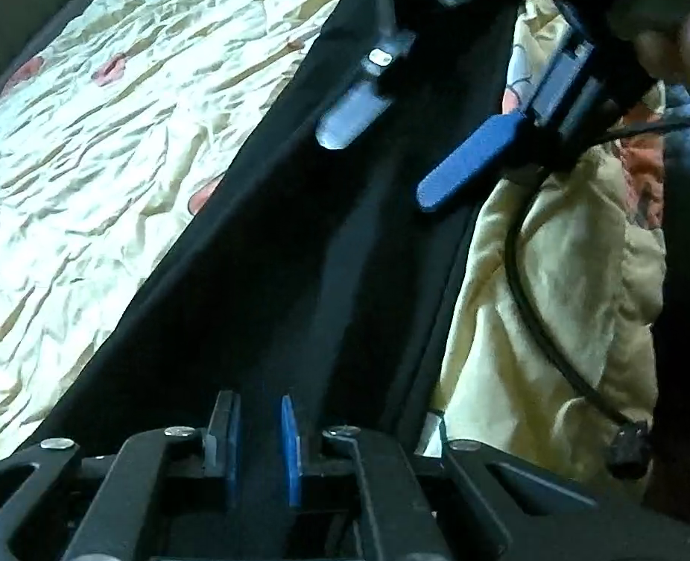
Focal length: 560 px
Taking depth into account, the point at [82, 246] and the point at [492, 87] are 28.0 cm apart.
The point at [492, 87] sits 26.5 cm from the camera.
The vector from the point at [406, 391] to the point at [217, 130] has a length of 24.4 cm.
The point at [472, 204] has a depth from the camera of 22.5 cm.
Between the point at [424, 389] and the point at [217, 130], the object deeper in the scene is the point at [217, 130].
